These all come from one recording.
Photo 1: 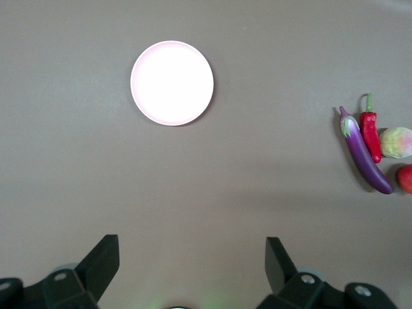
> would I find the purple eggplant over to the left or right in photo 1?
right
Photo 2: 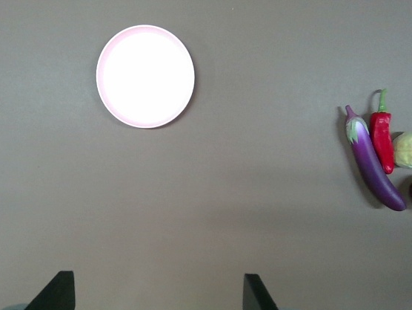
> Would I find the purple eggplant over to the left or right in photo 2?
right
